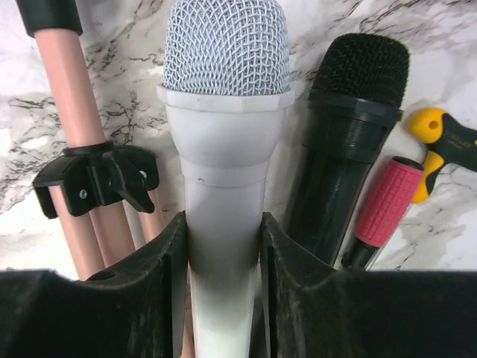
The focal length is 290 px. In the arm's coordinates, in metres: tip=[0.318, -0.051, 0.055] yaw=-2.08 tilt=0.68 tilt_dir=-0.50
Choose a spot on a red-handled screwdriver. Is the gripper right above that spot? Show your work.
Red-handled screwdriver: at (387, 201)
Where the gripper would land: (229, 219)
Offset right in the image ~ 0.092 m
Offset up in the image ~ 0.002 m
Image right, in the arm's axes = (cos(yaw), sin(yaw)) = (cos(-2.08), sin(-2.08)) = (-0.487, -0.873)
Image up, in the arm's axes = (-sin(yaw), cos(yaw)) = (0.873, -0.487)
Move = offset right * image right + offset up * image up = 0.092 * (-0.487, -0.873) + 0.002 * (0.873, -0.487) = (-0.043, -0.081) m
New position = tip + move = (0.318, -0.051) + (-0.043, -0.081) = (0.275, -0.132) m
Length of the move = sqrt((-0.043)**2 + (-0.081)**2) = 0.092 m
Lined up (within 0.02 m)? 0.092 >= 0.02, so no
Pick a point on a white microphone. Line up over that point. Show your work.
White microphone: at (226, 112)
Where the gripper would land: (229, 219)
Offset right in the image ~ 0.003 m
Offset up in the image ~ 0.052 m
Image right, in the arm's axes = (cos(yaw), sin(yaw)) = (cos(-2.08), sin(-2.08)) = (-0.487, -0.873)
Image up, in the arm's axes = (-sin(yaw), cos(yaw)) = (0.873, -0.487)
Move = offset right * image right + offset up * image up = 0.003 * (-0.487, -0.873) + 0.052 * (0.873, -0.487) = (0.044, -0.028) m
New position = tip + move = (0.318, -0.051) + (0.044, -0.028) = (0.362, -0.079) m
Length of the move = sqrt(0.044**2 + (-0.028)**2) = 0.052 m
Lined up to begin with (within 0.02 m)? 0.052 >= 0.02, so no
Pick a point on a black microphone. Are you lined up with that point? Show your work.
Black microphone: at (351, 135)
Where the gripper would land: (229, 219)
Offset right in the image ~ 0.059 m
Offset up in the image ~ 0.042 m
Image right, in the arm's axes = (cos(yaw), sin(yaw)) = (cos(-2.08), sin(-2.08)) = (-0.487, -0.873)
Image up, in the arm's axes = (-sin(yaw), cos(yaw)) = (0.873, -0.487)
Move = offset right * image right + offset up * image up = 0.059 * (-0.487, -0.873) + 0.042 * (0.873, -0.487) = (0.008, -0.072) m
New position = tip + move = (0.318, -0.051) + (0.008, -0.072) = (0.326, -0.123) m
Length of the move = sqrt(0.008**2 + (-0.072)**2) = 0.072 m
Lined up (within 0.02 m)? 0.072 >= 0.02, so no
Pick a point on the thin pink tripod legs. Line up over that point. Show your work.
Thin pink tripod legs: at (67, 112)
Where the gripper would land: (229, 219)
Offset right in the image ~ -0.079 m
Offset up in the image ~ 0.055 m
Image right, in the arm's axes = (cos(yaw), sin(yaw)) = (cos(-2.08), sin(-2.08)) = (-0.487, -0.873)
Image up, in the arm's axes = (-sin(yaw), cos(yaw)) = (0.873, -0.487)
Move = offset right * image right + offset up * image up = -0.079 * (-0.487, -0.873) + 0.055 * (0.873, -0.487) = (0.086, 0.042) m
New position = tip + move = (0.318, -0.051) + (0.086, 0.042) = (0.404, -0.009) m
Length of the move = sqrt(0.086**2 + 0.042**2) = 0.096 m
Lined up to begin with (within 0.02 m)? 0.096 >= 0.02, so no
